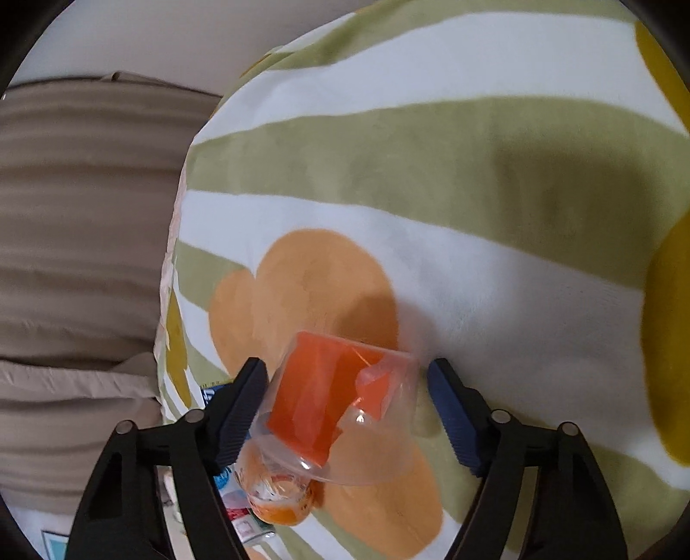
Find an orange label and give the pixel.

<337, 405>

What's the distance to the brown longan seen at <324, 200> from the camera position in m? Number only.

No brown longan visible

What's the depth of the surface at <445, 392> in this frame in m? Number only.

0.090

